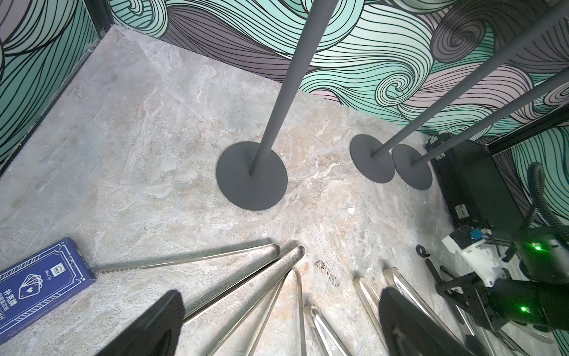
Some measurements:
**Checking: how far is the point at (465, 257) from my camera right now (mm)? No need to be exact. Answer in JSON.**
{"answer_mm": 360}

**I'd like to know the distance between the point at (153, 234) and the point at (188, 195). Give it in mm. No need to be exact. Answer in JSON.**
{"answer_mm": 73}

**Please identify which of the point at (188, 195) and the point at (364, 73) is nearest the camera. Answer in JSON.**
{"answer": "point at (188, 195)"}

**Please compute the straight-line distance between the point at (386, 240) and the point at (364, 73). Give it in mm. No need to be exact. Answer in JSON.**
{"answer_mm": 404}

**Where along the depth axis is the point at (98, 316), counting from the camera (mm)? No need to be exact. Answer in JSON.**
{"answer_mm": 239}

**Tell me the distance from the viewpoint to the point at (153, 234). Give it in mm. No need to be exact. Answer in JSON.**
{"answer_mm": 294}

